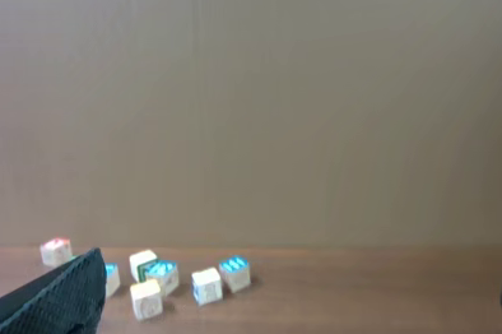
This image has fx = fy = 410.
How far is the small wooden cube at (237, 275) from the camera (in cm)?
52.5
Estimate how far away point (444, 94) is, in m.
0.584
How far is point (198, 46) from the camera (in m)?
0.602
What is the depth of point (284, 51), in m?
0.592
